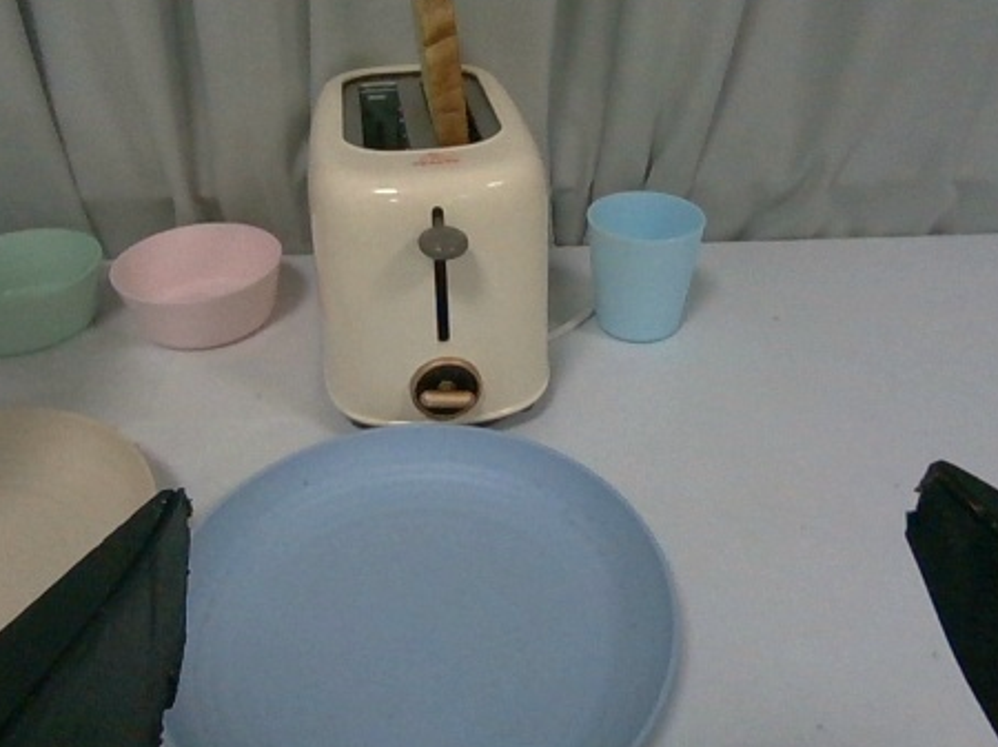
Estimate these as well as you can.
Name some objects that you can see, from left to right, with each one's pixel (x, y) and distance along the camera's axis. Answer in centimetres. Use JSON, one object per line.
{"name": "pink bowl", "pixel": [194, 287], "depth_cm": 65.4}
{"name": "cream toaster", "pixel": [433, 258], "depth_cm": 43.2}
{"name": "light blue cup", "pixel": [644, 244], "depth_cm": 54.7}

